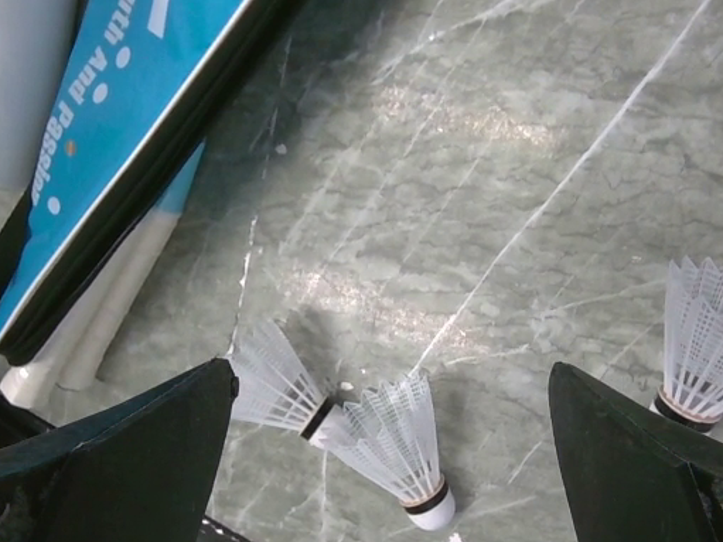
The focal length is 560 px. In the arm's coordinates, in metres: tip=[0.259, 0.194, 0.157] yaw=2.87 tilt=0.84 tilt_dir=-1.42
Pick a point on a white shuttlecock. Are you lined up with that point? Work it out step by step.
White shuttlecock: at (384, 436)
Going straight down, the gripper lands at: (519, 308)
Gap right in the image ≈ -0.053 m
Gap up in the image ≈ -0.060 m
Image right, in the arm's axes = (cos(yaw), sin(yaw)) = (cos(2.87), sin(2.87)) = (-0.963, 0.268)
Image up, in the arm's axes = (-sin(yaw), cos(yaw)) = (-0.268, -0.963)
Move = gap right · image right + gap up · image up = -0.053 · (-0.963, 0.268) + (-0.060) · (-0.268, -0.963) = (0.067, 0.044) m
Target = tip + move = (0.259, 0.194) + (0.067, 0.044) = (0.326, 0.238) m
Distance to move = √(0.067² + 0.044²) = 0.080 m
Lined up (within 0.02 m)? 0.080 ≥ 0.02, so no
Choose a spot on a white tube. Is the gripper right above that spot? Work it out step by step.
White tube: at (9, 19)
Going straight down, the gripper lands at: (519, 308)
Gap right in the image ≈ -0.291 m
Gap up in the image ≈ 0.162 m
Image right, in the arm's axes = (cos(yaw), sin(yaw)) = (cos(2.87), sin(2.87)) = (-0.963, 0.268)
Image up, in the arm's axes = (-sin(yaw), cos(yaw)) = (-0.268, -0.963)
Move = gap right · image right + gap up · image up = -0.291 · (-0.963, 0.268) + 0.162 · (-0.268, -0.963) = (0.237, -0.234) m
Target = tip + move = (0.259, 0.194) + (0.237, -0.234) = (0.496, -0.040) m
Distance to move = √(0.237² + (-0.234)²) = 0.333 m
Lined up (within 0.02 m)? 0.333 ≥ 0.02, so no
